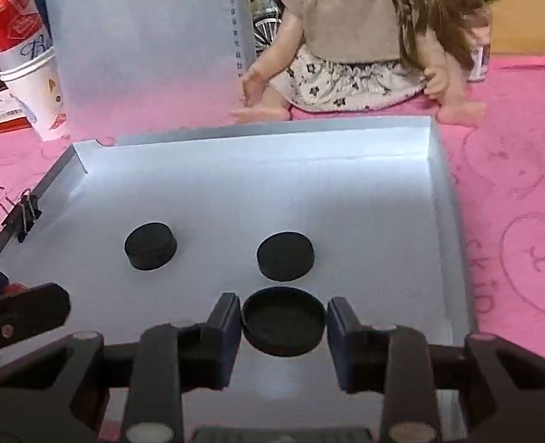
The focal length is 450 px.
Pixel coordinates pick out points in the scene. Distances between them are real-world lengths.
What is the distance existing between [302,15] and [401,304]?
0.264m

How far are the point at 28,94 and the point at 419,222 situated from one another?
406 millimetres

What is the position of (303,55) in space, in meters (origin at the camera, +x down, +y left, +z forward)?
(-0.153, -0.028, 0.394)

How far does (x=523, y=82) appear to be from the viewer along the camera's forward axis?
36.8 centimetres

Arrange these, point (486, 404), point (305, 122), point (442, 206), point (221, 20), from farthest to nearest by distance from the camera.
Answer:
1. point (221, 20)
2. point (305, 122)
3. point (442, 206)
4. point (486, 404)

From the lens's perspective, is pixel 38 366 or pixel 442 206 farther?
pixel 442 206

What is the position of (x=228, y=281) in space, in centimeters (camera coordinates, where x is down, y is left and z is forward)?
(3.5, 2.6, 25.9)

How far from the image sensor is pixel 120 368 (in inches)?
3.44

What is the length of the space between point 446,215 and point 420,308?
0.187ft

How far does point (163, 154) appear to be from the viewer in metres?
0.349

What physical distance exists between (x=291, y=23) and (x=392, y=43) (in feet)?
0.300

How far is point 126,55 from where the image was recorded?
1.334 ft

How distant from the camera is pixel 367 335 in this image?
0.103 meters

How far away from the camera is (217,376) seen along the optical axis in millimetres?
97

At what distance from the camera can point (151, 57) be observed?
1.322 feet

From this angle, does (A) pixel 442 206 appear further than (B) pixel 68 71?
No

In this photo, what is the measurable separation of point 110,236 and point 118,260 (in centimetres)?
2.7

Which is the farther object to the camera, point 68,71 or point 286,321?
point 68,71

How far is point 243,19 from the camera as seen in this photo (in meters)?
0.370

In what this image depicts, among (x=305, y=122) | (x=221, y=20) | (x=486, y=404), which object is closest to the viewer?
(x=486, y=404)

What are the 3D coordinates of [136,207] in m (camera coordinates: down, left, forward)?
(-0.010, 0.101, 0.324)

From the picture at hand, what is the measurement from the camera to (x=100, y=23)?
398 millimetres

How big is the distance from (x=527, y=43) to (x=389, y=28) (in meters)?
0.175
